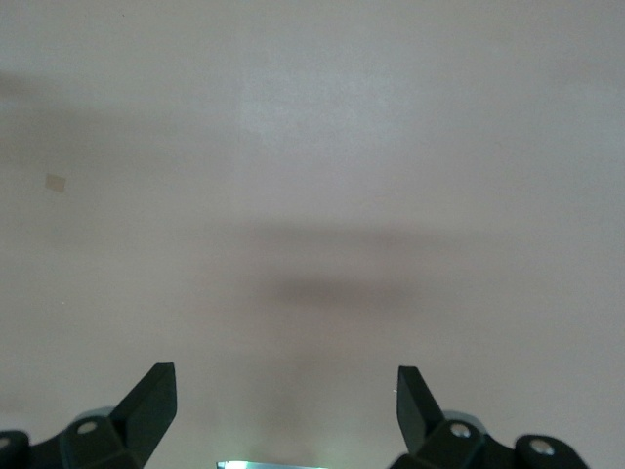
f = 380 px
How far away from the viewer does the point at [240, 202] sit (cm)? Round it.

56 cm, roughly.

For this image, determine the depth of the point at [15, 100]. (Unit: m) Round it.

Around 0.55 m.

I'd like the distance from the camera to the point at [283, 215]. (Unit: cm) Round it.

The point at [283, 215] sits about 57 cm away.

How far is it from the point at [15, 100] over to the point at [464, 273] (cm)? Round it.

71 cm

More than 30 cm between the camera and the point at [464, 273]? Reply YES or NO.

YES

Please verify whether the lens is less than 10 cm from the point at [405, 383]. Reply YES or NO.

NO

